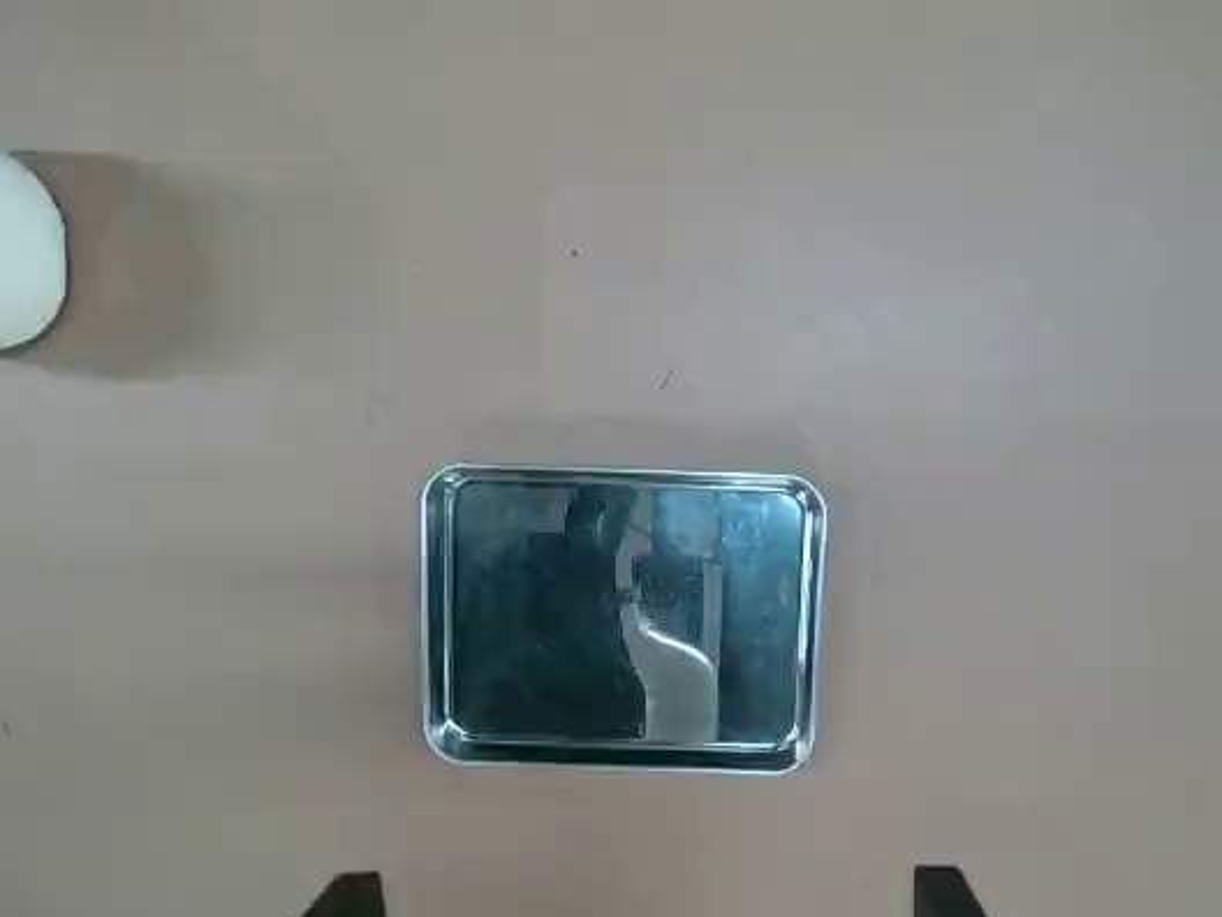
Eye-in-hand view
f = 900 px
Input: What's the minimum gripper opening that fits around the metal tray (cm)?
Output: Just about 26.8 cm.
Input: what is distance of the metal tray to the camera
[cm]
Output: Estimated at 60.9 cm.
